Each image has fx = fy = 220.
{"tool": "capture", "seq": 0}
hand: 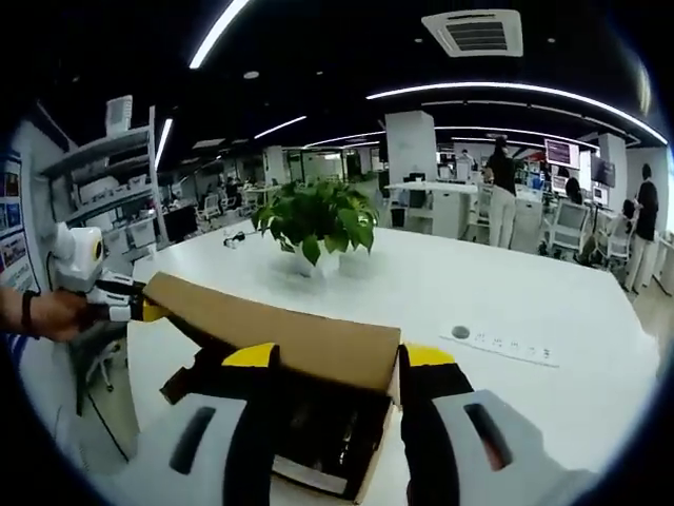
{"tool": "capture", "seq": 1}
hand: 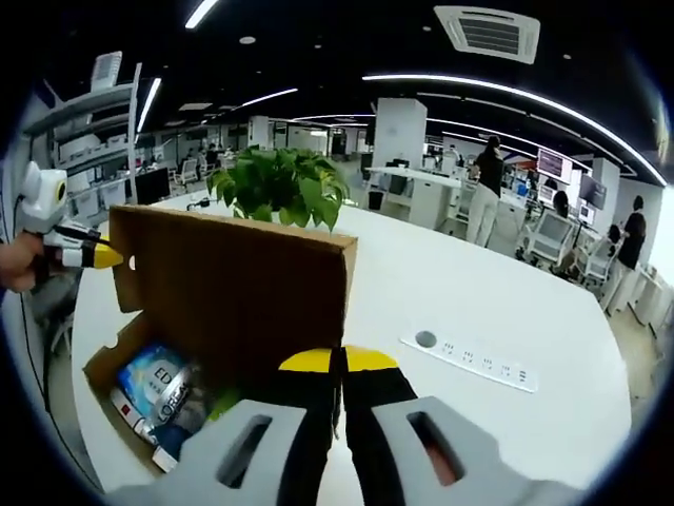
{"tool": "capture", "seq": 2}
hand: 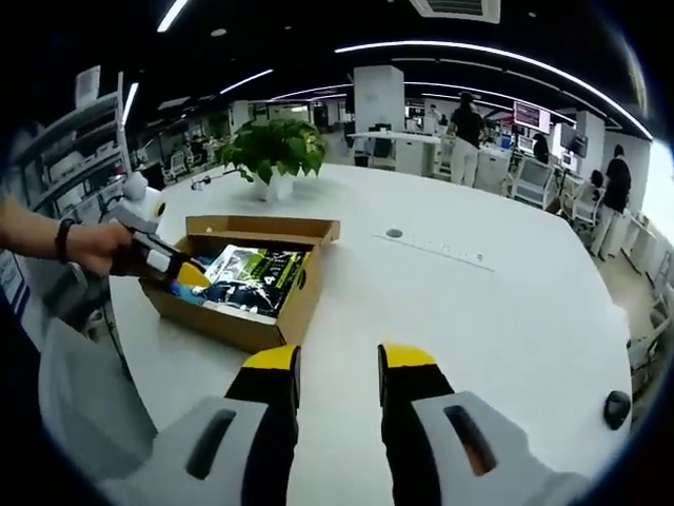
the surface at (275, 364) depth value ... 8.2 cm
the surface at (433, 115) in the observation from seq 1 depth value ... 465.7 cm
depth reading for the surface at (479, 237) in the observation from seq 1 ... 219.3 cm
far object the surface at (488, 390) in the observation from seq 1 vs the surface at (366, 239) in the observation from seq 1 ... the surface at (366, 239) in the observation from seq 1
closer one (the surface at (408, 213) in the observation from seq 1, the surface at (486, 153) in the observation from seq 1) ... the surface at (486, 153) in the observation from seq 1
